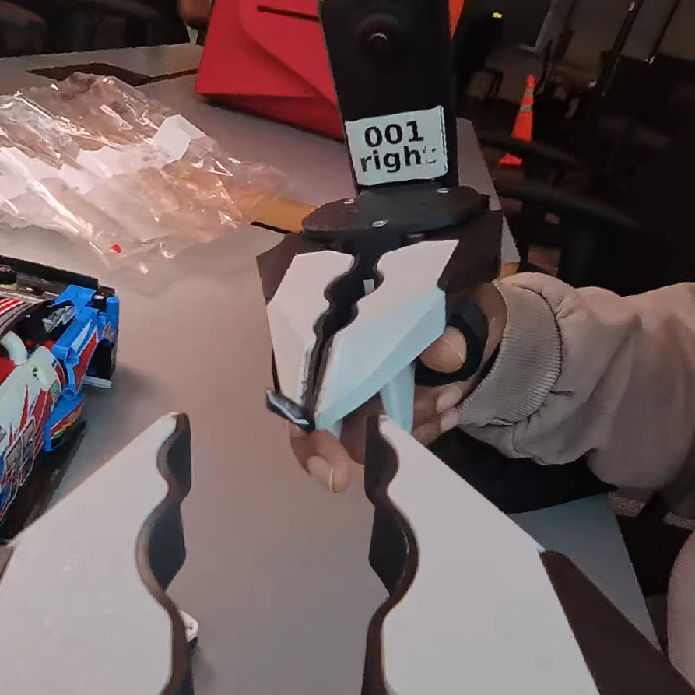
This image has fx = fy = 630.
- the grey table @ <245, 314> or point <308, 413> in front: point <308, 413>
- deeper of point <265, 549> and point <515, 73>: point <515, 73>
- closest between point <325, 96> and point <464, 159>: point <325, 96>
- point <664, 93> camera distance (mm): 4366
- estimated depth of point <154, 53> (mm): 1428
